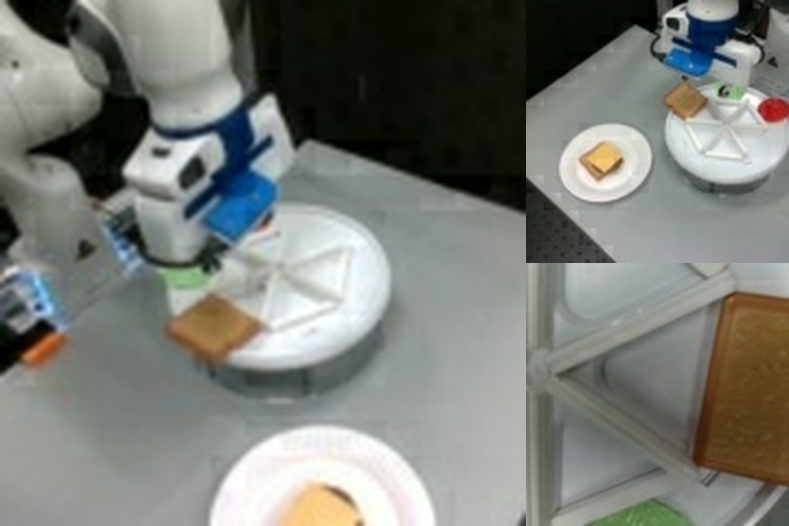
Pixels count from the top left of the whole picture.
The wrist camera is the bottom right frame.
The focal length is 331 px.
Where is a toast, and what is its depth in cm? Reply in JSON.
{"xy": [748, 386], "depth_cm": 14.8}
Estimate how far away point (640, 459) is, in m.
0.176
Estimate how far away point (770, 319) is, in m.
0.138
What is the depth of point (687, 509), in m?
0.187
